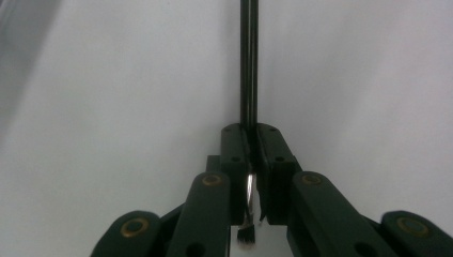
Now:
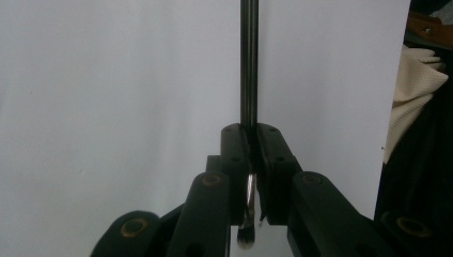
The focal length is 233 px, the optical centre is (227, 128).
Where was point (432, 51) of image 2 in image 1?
out of view
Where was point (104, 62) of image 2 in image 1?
out of view
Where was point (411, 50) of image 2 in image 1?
out of view
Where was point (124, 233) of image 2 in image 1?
on the gripper
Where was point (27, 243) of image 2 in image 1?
[148, 37]
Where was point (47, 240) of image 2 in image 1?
[176, 42]
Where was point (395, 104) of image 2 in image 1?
out of view
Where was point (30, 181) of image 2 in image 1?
out of view
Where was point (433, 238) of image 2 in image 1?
on the gripper
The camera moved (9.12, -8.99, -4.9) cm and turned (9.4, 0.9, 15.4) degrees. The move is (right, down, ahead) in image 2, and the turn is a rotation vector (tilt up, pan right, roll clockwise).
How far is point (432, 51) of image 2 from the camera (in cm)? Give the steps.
Same point in image 1: out of view, so can't triangulate
Depth by eye ≈ 29.6 cm
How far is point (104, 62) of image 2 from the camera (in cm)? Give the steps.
Same point in image 1: out of view, so can't triangulate
Depth by eye ≈ 17.1 cm
